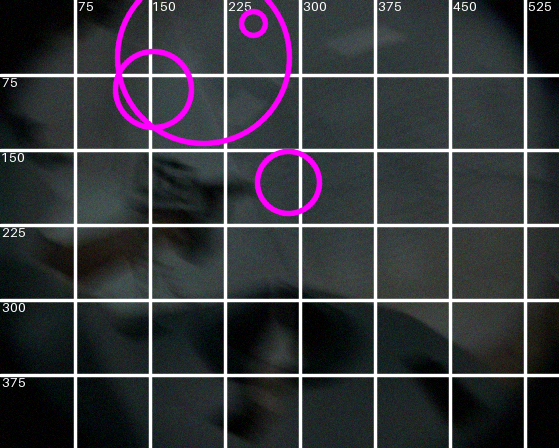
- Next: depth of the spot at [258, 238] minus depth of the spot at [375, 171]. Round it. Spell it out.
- Seventeen centimetres
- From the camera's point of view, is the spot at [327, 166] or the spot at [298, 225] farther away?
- The spot at [298, 225]
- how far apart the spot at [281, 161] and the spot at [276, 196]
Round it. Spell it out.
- Eight centimetres
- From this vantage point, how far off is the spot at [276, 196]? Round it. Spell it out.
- Thirty centimetres
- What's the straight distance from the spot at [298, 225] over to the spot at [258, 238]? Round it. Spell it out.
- Thirteen centimetres
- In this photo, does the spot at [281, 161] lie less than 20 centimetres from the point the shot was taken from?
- No
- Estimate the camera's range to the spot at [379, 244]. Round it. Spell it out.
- Twenty-three centimetres
